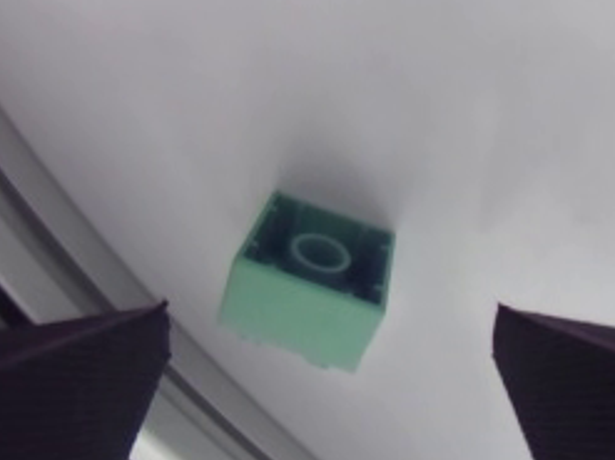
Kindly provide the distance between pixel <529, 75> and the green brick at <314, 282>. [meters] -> 0.063 meters
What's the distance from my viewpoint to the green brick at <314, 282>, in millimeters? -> 119 millimeters
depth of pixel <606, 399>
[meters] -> 0.067 meters
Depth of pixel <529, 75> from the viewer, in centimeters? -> 11.1 centimeters
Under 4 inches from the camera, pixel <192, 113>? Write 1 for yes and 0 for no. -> 0
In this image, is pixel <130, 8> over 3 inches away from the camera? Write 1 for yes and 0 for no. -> 1
